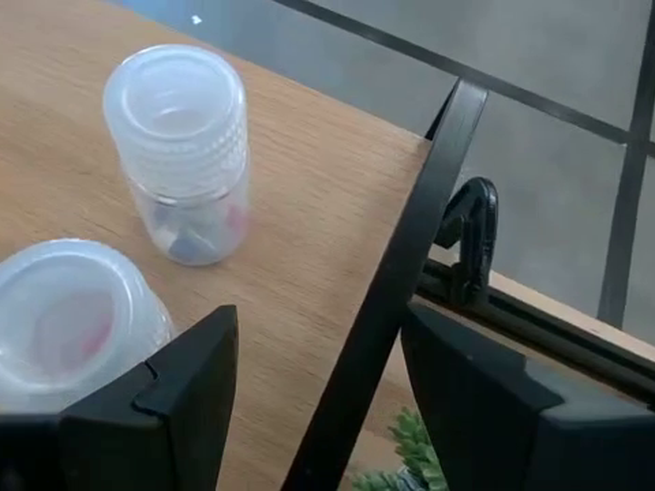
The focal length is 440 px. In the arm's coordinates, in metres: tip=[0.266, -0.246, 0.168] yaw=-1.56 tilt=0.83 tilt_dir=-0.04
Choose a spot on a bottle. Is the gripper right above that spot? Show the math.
Bottle: at (173, 94)
Going straight down, the gripper lands at: (312, 353)
Error right in the image ≈ -0.039 m
Error up in the image ≈ 0.044 m
Image right, in the arm's axes = (cos(yaw), sin(yaw)) = (cos(-1.56), sin(-1.56)) = (0.011, -1.000)
Image up, in the arm's axes = (-sin(yaw), cos(yaw)) = (1.000, 0.011)
Move = error right × image right + error up × image up = -0.039 × (0.011, -1.000) + 0.044 × (1.000, 0.011) = (0.044, 0.039) m
Target = tip + move = (0.266, -0.246) + (0.044, 0.039) = (0.310, -0.207) m
Distance to move = √(0.044² + 0.039²) = 0.059 m
Lined up (within 0.02 m)? 0.059 ≥ 0.02, so no
